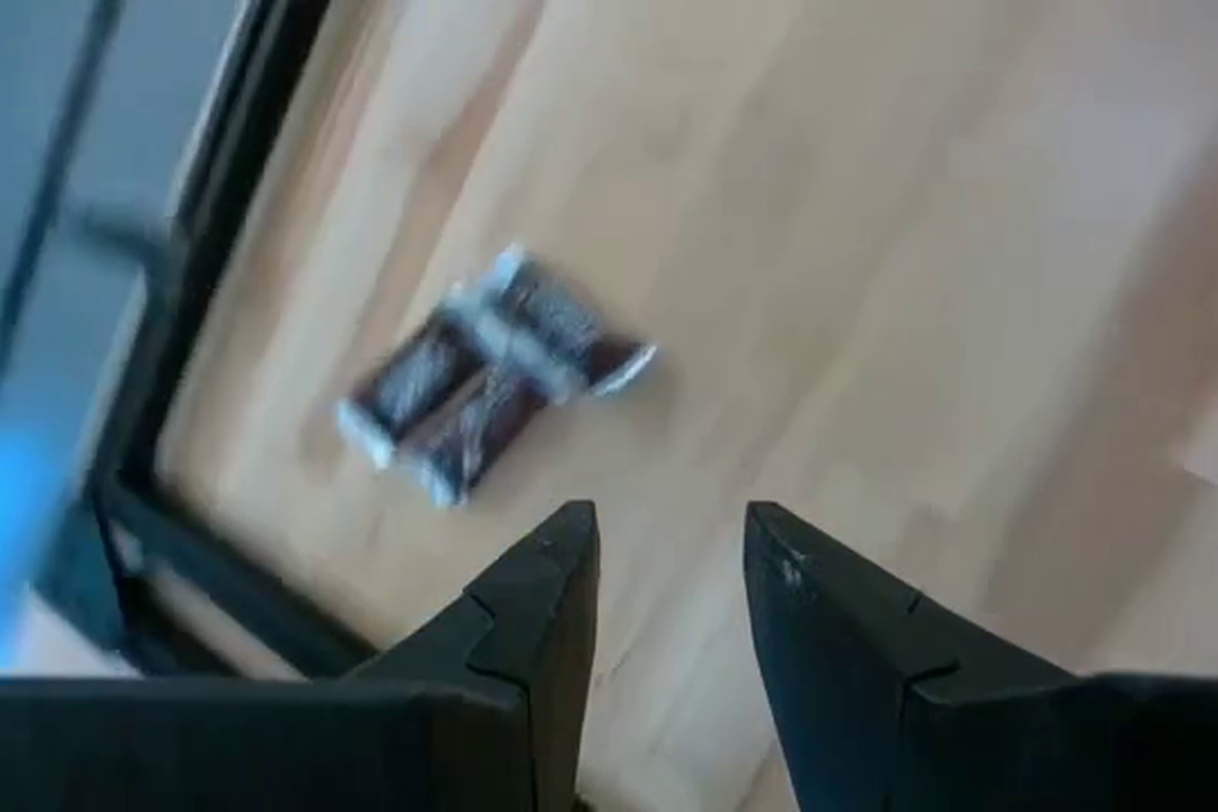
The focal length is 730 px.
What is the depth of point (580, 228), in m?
0.285
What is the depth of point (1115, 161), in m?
0.228
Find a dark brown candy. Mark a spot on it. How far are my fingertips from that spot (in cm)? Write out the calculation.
Where the fingertips would meet: at (679, 540), depth ≈ 11.0 cm
Dark brown candy: at (389, 407), depth ≈ 30.2 cm
Forward = object depth − fingertip depth = 30.2 − 11.0 = 19.2 cm
Right of the fingertips ≈ -10.2 cm
Down from the fingertips ≈ -2.1 cm
Total distance = √(forward² + right² + down²) = √(19.2² + (-10.2)² + (-2.1)²) = 21.8 cm
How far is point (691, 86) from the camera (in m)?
0.268
